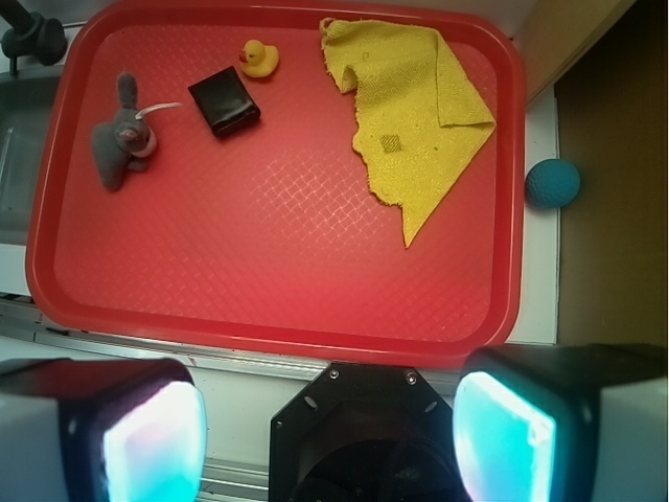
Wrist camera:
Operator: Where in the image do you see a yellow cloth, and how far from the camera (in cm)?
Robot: column 414, row 115, 29.5cm
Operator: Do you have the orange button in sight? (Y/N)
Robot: N.
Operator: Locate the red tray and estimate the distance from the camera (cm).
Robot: column 64, row 282, 29.9cm
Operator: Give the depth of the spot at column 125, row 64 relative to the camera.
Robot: 31.5cm.
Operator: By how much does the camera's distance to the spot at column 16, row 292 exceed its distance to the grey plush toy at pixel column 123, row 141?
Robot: 4.6cm.
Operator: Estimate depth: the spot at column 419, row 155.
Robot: 29.2cm.
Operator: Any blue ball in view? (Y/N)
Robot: Y.
